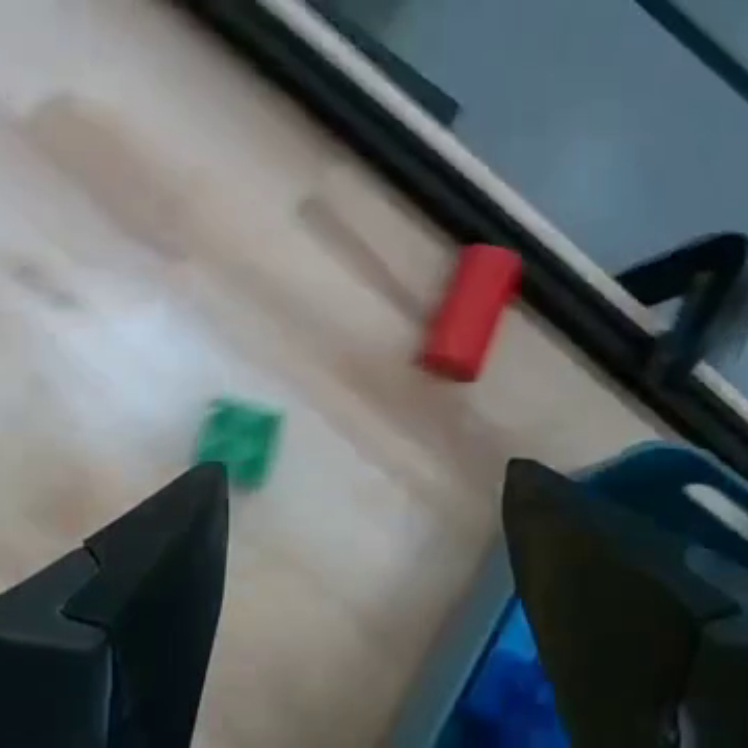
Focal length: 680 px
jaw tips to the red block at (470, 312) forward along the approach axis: 8.1 inches
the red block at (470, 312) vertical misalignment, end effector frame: 1.0 inches down
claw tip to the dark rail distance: 10.1 inches
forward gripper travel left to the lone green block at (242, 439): 6.1 inches
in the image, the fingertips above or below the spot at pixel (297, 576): above
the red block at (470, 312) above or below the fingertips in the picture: above
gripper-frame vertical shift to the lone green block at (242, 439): 2.6 inches down
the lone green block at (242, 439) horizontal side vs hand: left
